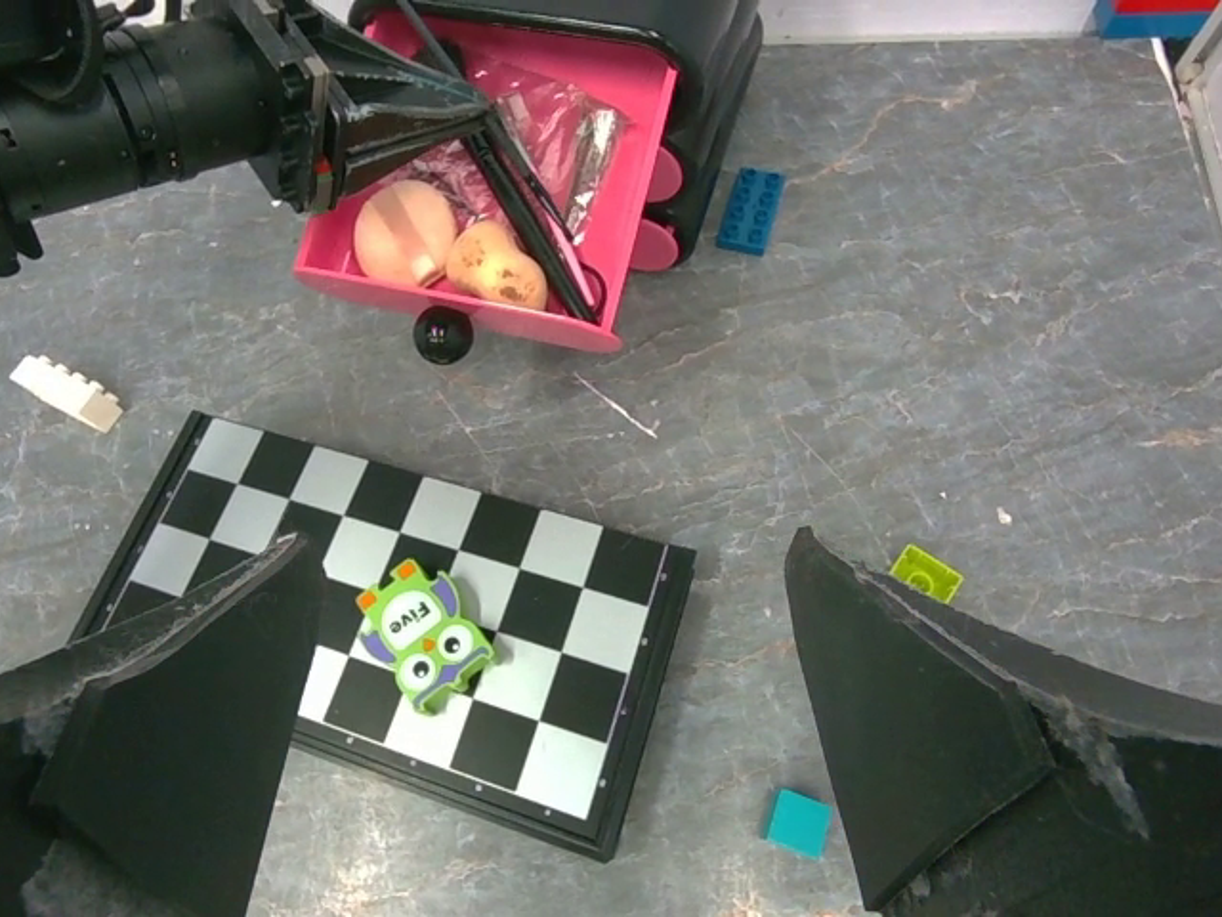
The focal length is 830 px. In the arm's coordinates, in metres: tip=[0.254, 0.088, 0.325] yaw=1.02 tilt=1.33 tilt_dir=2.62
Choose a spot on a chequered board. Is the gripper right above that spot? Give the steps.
Chequered board: at (573, 587)
Going straight down, the gripper lands at: (629, 737)
Error right in the picture ≈ -0.027 m
Error up in the picture ≈ 0.075 m
Picture right, in the arm's axes = (cos(yaw), sin(yaw)) = (cos(1.02), sin(1.02)) = (0.523, 0.852)
Picture up, in the arm's axes = (-sin(yaw), cos(yaw)) = (-0.852, 0.523)
Move = error right × picture right + error up × picture up = -0.027 × (0.523, 0.852) + 0.075 × (-0.852, 0.523) = (-0.078, 0.016) m
Goal = tip + move = (0.254, 0.088) + (-0.078, 0.016) = (0.176, 0.104) m
Length of the move = √((-0.078)² + 0.016²) = 0.080 m
Lined up (within 0.02 m)? 0.080 ≥ 0.02, so no
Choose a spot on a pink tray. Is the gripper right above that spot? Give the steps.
Pink tray: at (623, 75)
Going straight down, the gripper lands at: (629, 737)
Error right in the picture ≈ 0.014 m
Error up in the picture ≈ 0.311 m
Picture right, in the arm's axes = (cos(yaw), sin(yaw)) = (cos(1.02), sin(1.02)) = (0.523, 0.852)
Picture up, in the arm's axes = (-sin(yaw), cos(yaw)) = (-0.852, 0.523)
Move = error right × picture right + error up × picture up = 0.014 × (0.523, 0.852) + 0.311 × (-0.852, 0.523) = (-0.258, 0.175) m
Goal = tip + move = (0.254, 0.088) + (-0.258, 0.175) = (-0.004, 0.263) m
Length of the move = √((-0.258)² + 0.175²) = 0.312 m
Lined up (within 0.02 m)? 0.312 ≥ 0.02, so no
